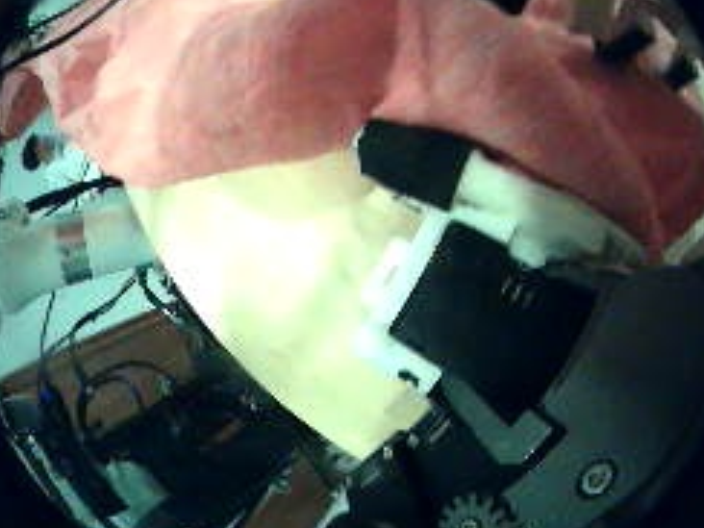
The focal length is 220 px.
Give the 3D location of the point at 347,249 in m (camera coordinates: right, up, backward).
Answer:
(-0.002, 0.006, -0.085)

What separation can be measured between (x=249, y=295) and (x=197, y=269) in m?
0.06

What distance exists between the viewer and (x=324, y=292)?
0.10 meters

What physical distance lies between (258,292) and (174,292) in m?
0.30

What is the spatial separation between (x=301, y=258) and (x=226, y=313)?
3.50 inches

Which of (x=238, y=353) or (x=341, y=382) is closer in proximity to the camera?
(x=341, y=382)

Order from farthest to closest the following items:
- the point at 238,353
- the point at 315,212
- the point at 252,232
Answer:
the point at 238,353 → the point at 252,232 → the point at 315,212

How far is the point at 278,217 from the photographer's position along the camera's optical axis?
3.73 inches

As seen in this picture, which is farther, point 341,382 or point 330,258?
point 341,382

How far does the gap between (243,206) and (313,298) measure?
5.9 centimetres

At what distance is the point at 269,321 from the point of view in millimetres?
120

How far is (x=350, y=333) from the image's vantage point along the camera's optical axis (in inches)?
3.82

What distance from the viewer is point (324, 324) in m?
0.10

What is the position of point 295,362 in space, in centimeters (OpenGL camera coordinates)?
(-3.3, -5.8, -12.2)

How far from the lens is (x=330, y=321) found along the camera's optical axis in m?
0.10

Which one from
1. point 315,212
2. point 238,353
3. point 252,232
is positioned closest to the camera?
point 315,212

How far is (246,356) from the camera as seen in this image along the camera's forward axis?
147mm

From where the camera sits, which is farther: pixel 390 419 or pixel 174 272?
pixel 174 272

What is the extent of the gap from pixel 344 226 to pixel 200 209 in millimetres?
108

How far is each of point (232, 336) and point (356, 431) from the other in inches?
4.25

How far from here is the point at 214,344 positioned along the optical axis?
27.1 centimetres

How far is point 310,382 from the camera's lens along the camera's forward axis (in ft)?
0.40

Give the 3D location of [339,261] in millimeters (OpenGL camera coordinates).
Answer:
(-5, 1, -88)
